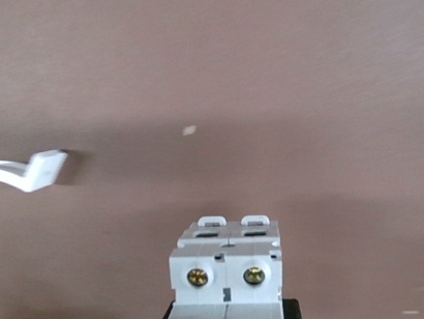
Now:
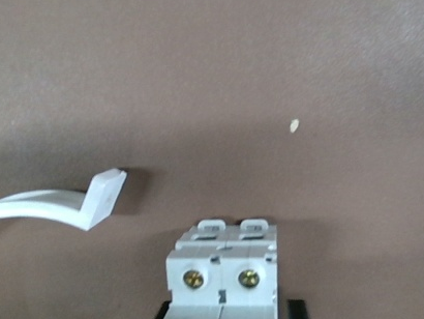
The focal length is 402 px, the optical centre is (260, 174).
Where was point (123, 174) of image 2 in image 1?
[63, 154]
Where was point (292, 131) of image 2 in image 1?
[191, 131]
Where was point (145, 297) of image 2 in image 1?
[75, 250]
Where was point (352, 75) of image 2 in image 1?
[237, 93]
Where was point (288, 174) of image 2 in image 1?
[186, 164]
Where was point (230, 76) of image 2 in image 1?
[146, 86]
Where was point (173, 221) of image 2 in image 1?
[99, 192]
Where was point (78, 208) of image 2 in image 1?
[23, 176]
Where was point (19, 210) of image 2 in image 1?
out of view
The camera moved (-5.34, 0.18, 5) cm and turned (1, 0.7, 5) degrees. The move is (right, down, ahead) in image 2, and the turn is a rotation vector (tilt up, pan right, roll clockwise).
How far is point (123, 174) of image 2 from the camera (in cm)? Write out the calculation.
Same point in image 1: (63, 154)
Lens distortion: small
Corrected for the turn = (63, 154) rotated by (-1, -0.7, -5) degrees = (56, 178)
Parallax in x = 56 - 123 = -67 px
Pixels from centre = 56 - 260 = -204 px
Depth = (focal length * move right - pixels from centre * move ahead) / parallax = (402 * (-5.34) - (-204) * 5) / (-67) = (-2146.68 - (-1020)) / (-67) = -1126.68 / (-67) = 16.8 cm
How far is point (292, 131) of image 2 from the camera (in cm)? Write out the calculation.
Same point in image 1: (191, 131)
Lens distortion: small
Corrected for the turn = (191, 131) rotated by (-1, -0.7, -5) degrees = (183, 144)
Parallax in x = 183 - 292 = -109 px
Pixels from centre = 183 - 260 = -77 px
Depth = (focal length * move right - pixels from centre * move ahead) / parallax = (402 * (-5.34) - (-77) * 5) / (-109) = (-2146.68 - (-385)) / (-109) = -1761.68 / (-109) = 16.2 cm
